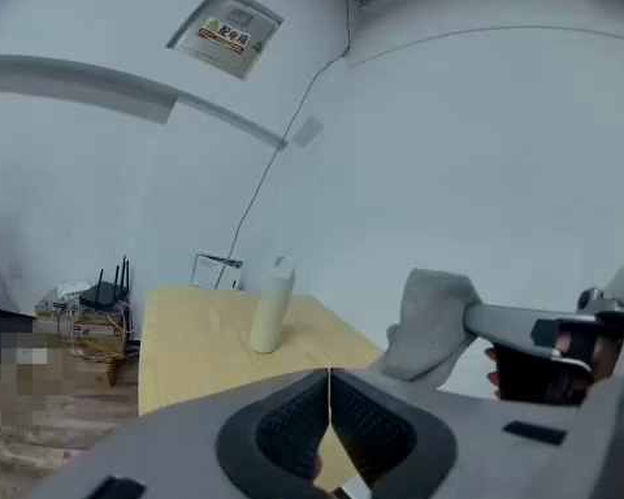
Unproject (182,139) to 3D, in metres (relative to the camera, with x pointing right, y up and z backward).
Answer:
(-0.664, 0.574, -0.861)

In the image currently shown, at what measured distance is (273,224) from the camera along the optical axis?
1234mm

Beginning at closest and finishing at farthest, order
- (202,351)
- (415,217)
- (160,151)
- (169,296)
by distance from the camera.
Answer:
(202,351) → (169,296) → (415,217) → (160,151)

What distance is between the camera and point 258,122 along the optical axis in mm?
1005

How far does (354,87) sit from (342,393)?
1.32m

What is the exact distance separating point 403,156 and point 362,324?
0.62m

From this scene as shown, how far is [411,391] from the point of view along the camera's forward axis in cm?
6.6

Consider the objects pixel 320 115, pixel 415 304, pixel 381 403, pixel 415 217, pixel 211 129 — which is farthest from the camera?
pixel 320 115

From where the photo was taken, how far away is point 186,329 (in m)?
0.36

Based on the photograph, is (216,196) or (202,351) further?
(216,196)

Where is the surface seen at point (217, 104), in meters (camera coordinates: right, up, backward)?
(-0.490, 0.757, -0.860)

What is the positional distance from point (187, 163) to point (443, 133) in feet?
3.75

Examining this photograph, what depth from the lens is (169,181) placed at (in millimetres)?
888

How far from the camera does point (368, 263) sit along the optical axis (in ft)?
2.21

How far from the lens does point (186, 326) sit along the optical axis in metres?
0.37

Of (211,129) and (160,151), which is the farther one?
(211,129)

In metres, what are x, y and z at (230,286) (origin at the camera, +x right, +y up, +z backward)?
(-0.478, -0.211, -1.095)

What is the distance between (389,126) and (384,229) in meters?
0.45

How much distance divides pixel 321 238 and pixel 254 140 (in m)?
0.72

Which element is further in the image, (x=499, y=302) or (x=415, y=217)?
(x=415, y=217)

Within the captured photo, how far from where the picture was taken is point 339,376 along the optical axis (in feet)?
0.29

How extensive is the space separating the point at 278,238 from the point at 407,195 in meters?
0.76

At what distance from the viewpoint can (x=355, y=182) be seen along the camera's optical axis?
2.598 feet
